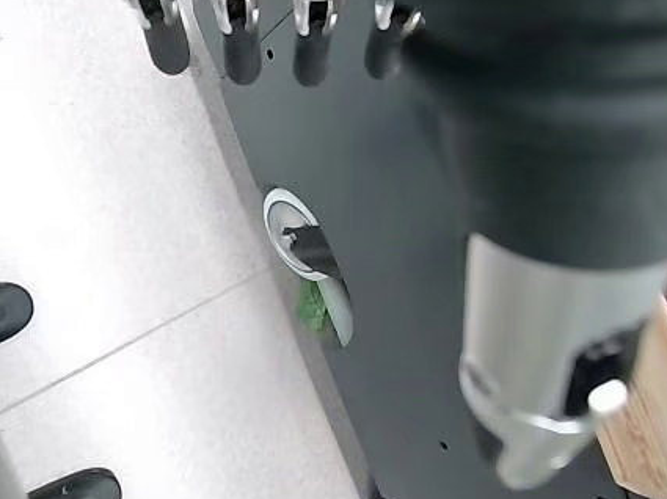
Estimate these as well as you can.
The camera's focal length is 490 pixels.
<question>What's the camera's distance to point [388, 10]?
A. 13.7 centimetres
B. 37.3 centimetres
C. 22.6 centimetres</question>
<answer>A</answer>
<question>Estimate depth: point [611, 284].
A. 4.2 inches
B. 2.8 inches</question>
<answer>B</answer>
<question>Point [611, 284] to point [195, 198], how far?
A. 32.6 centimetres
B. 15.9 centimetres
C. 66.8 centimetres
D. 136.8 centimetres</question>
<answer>C</answer>
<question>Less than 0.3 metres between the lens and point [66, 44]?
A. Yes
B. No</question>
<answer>B</answer>
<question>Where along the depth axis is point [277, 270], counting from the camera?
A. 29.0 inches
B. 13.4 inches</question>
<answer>A</answer>
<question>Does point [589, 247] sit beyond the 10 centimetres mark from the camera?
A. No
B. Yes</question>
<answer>A</answer>
